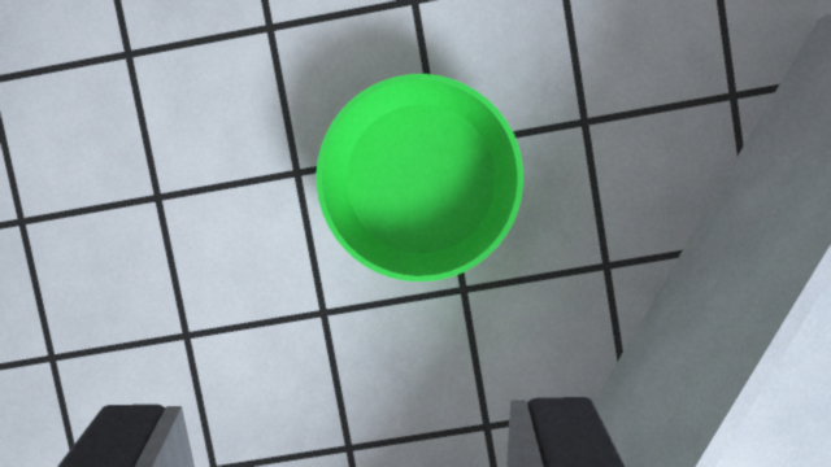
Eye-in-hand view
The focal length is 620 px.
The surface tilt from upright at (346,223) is 17°.
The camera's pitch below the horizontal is 85°.
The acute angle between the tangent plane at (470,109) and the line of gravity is 19°.
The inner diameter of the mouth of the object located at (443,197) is 6.5 cm.
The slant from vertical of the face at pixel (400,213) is 90°.
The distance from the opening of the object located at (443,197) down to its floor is 1.9 cm.
